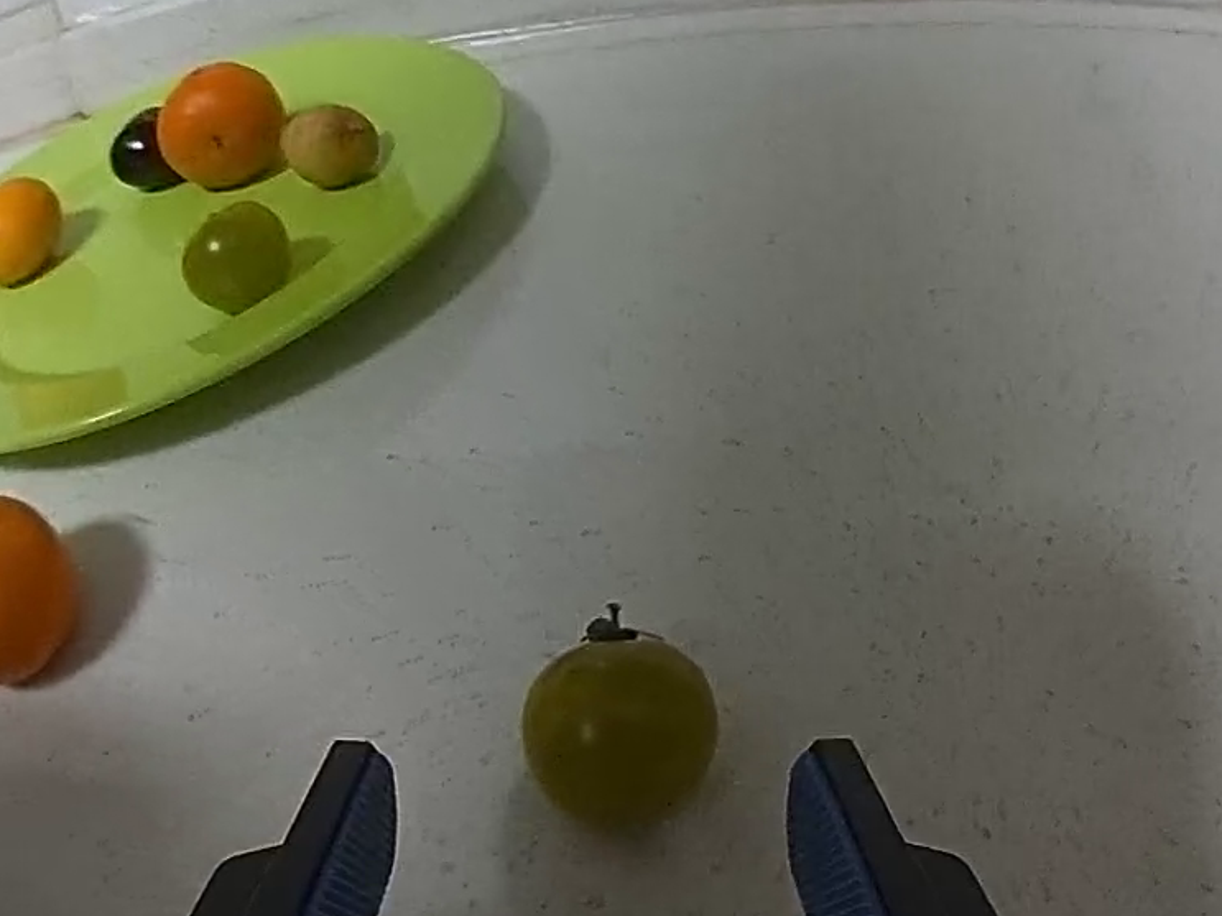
The breadth of the olive-green fruit is about 2.8 cm.
Relative to the camera, the olive-green fruit sits at a depth of 13.4 cm.
